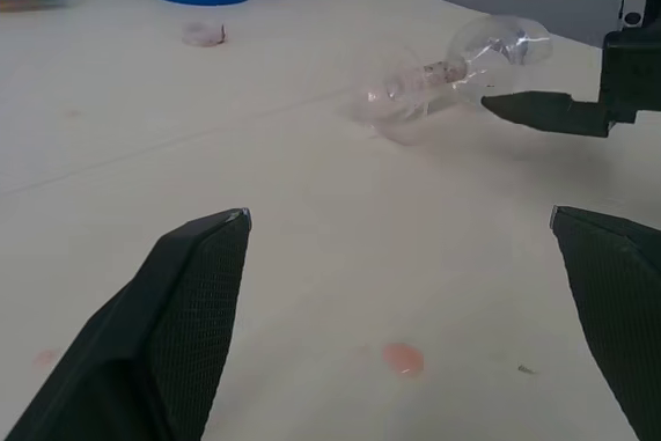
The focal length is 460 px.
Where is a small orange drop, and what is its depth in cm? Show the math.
Location: (402, 358)
Edges: (383, 352), (424, 366)
Apparent size = √((424 - 383)² + (366 - 352)²) = 43 px
Real size ≈ 1.6 cm
Depth = focal length × real size / apparent size = 460 × 1.6 / 43 = 17.1 cm
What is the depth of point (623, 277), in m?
0.08
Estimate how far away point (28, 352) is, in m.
0.15
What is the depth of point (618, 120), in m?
0.24
